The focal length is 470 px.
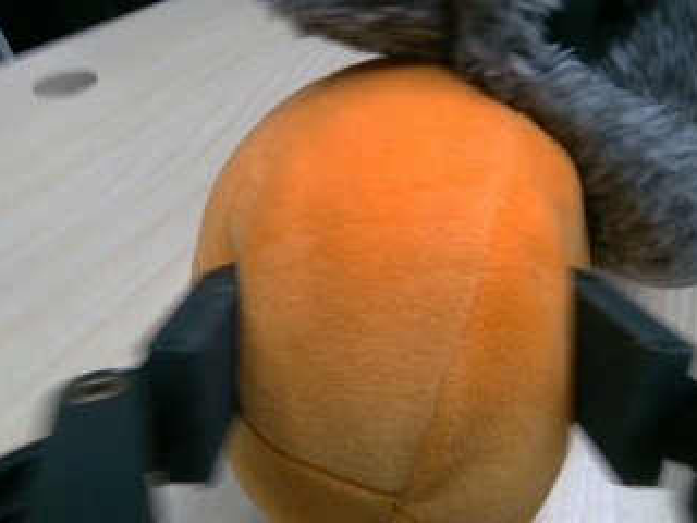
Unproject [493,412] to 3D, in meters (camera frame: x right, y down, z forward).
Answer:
(0.022, 0.023, 0.071)

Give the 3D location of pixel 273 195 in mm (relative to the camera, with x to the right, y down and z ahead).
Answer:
(-13, -11, 81)

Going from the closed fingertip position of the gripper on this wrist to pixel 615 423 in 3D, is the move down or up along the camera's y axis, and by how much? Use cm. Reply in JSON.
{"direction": "down", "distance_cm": 1.7}

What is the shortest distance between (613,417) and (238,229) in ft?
0.227

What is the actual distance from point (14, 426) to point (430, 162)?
192mm

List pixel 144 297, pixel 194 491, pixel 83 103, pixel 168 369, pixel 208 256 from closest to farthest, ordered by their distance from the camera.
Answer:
pixel 168 369 → pixel 208 256 → pixel 194 491 → pixel 144 297 → pixel 83 103

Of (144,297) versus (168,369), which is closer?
(168,369)

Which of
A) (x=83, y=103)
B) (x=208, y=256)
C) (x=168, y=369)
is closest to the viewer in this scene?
(x=168, y=369)

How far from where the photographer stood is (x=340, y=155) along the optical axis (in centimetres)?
7.9

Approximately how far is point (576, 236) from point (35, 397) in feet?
0.668

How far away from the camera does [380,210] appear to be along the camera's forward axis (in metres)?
0.074

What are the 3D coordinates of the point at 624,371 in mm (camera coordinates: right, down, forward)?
(41, 16, 70)

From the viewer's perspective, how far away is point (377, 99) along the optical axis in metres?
0.085

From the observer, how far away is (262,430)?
0.257 ft

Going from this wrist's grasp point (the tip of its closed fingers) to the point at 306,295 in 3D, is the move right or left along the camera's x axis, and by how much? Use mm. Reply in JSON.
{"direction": "left", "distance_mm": 17}

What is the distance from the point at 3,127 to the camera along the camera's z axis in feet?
1.118

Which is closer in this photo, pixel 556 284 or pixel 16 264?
pixel 556 284

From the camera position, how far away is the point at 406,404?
69 mm

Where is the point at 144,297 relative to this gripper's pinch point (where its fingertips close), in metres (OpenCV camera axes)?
(-0.107, 0.009, 0.111)

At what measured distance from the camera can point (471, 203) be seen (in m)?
0.073

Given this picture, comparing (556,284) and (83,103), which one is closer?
(556,284)

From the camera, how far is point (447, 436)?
6.9 centimetres

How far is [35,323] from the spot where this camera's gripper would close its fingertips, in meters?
0.184

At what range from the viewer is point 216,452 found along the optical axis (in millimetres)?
74

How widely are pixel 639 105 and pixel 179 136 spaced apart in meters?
0.294

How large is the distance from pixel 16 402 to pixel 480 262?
0.651 feet

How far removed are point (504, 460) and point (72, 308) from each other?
21.2cm
